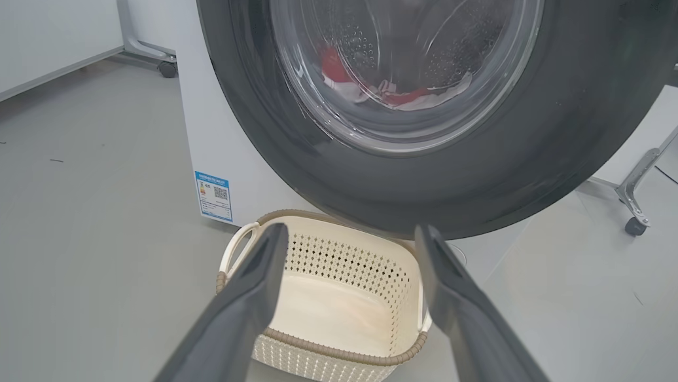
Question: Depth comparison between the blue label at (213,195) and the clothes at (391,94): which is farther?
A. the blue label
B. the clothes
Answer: A. the blue label

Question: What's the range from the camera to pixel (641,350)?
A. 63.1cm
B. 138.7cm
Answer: A. 63.1cm

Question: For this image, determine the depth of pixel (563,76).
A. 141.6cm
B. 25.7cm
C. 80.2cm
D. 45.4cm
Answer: B. 25.7cm

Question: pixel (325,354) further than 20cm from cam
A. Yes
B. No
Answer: A. Yes

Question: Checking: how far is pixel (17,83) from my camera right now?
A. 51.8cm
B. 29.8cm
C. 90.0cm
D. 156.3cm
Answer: C. 90.0cm

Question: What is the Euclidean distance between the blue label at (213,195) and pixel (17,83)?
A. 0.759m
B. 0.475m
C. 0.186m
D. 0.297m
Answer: A. 0.759m

